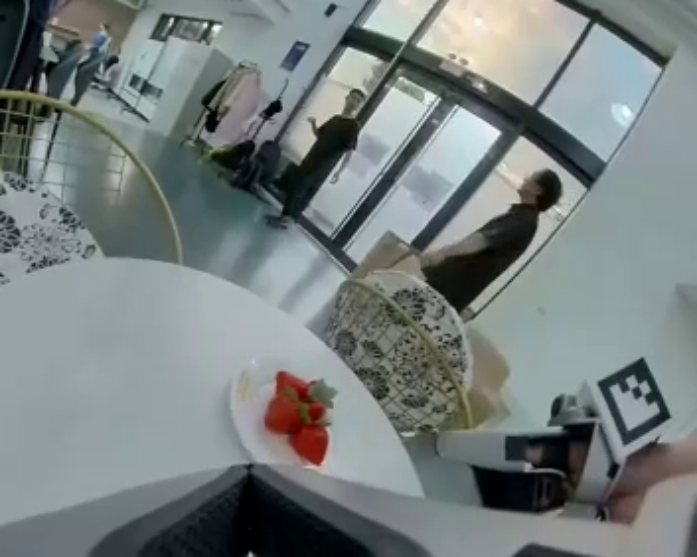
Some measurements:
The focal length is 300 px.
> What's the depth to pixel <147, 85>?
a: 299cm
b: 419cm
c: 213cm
b: 419cm
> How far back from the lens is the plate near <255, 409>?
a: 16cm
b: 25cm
b: 25cm
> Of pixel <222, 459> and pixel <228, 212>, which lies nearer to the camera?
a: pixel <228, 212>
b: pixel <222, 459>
b: pixel <222, 459>
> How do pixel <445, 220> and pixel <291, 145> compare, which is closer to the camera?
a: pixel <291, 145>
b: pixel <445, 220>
b: pixel <445, 220>
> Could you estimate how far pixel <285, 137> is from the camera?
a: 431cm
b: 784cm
a: 431cm
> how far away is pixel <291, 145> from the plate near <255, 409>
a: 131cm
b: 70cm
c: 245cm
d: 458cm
d: 458cm
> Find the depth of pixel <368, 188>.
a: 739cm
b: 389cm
b: 389cm
